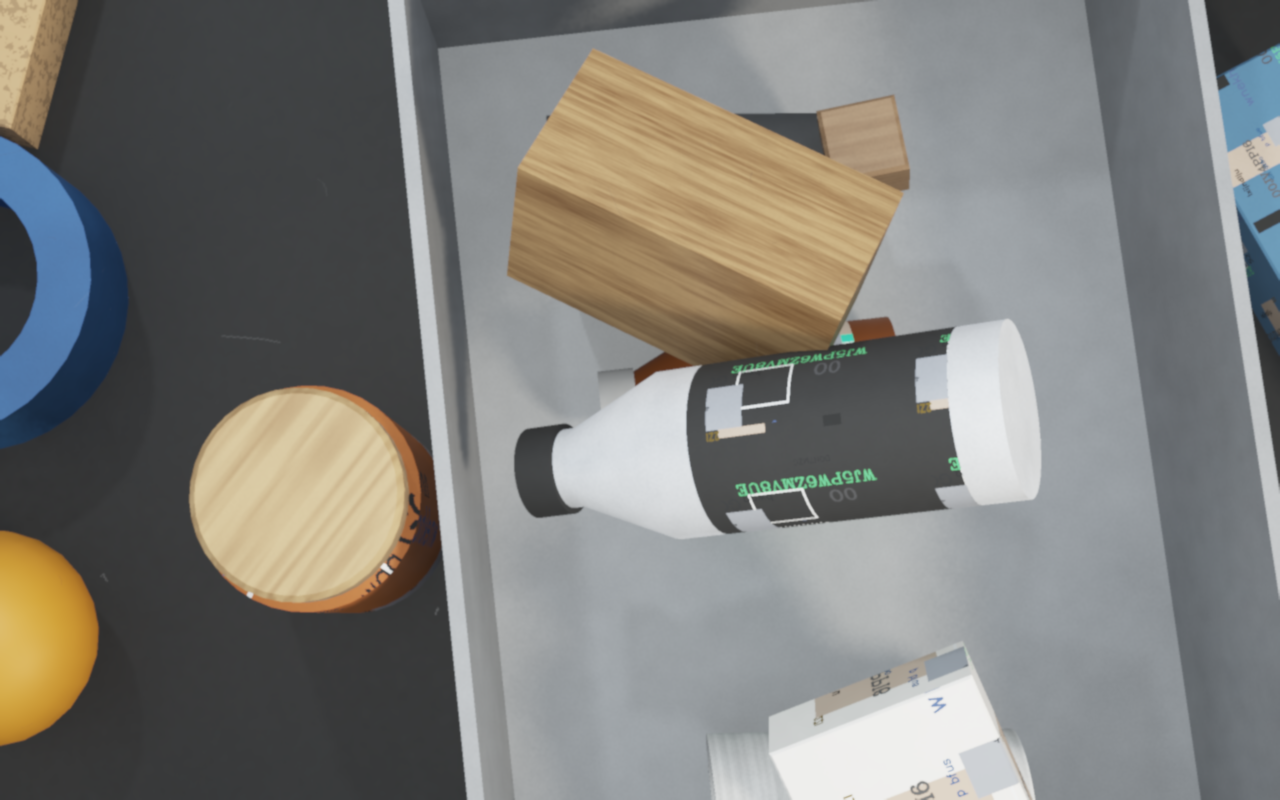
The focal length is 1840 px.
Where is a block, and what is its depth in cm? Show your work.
Location: (691, 221)
Endpoints: (527, 152), (853, 304)
Size in pixels = √((853 − 527)² + (304 − 152)²) = 360 px
True size ≈ 10.9 cm
Depth = focal length × true size ÷ size in pixels = 1840 × 10.9 ÷ 360 = 55.7 cm
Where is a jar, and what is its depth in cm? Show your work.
Location: (317, 503)
Endpoints: (302, 386), (324, 611)
Size in pixels = √((324 − 302)² + (611 − 386)²) = 226 px
True size ≈ 7.2 cm
Depth = focal length × true size ÷ size in pixels = 1840 × 7.2 ÷ 226 = 58.6 cm
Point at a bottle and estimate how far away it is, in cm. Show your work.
Location: (801, 438)
Endpoints: (514, 469), (1036, 407)
Size in pixels = √((1036 − 514)² + (469 − 407)²) = 526 px
True size ≈ 16.6 cm
Depth = focal length × true size ÷ size in pixels = 1840 × 16.6 ÷ 526 = 58.1 cm
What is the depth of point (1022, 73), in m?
0.708
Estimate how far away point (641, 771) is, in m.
0.678
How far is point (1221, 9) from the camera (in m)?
0.714
